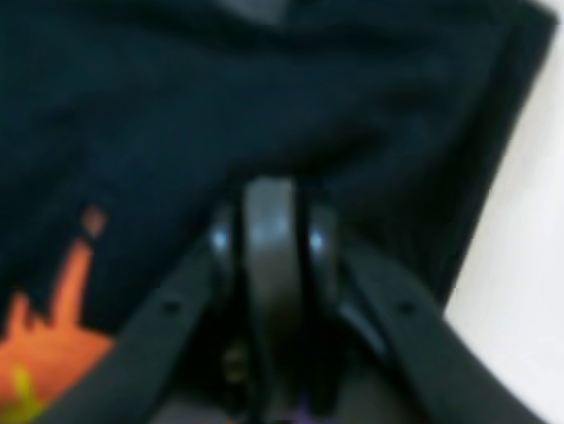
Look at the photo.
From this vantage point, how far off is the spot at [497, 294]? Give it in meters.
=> 0.18 m
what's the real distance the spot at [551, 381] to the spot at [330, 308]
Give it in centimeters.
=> 12 cm
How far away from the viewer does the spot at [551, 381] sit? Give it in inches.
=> 7 in
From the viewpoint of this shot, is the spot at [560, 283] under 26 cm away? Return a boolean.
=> true
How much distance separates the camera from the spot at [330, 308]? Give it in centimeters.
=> 9 cm
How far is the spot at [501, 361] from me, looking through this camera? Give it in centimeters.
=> 17 cm
